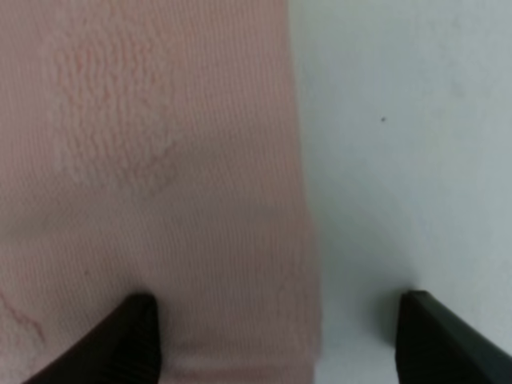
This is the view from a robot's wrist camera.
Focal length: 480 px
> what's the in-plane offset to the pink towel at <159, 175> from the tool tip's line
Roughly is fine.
You'd go 3 cm to the left and 4 cm up.
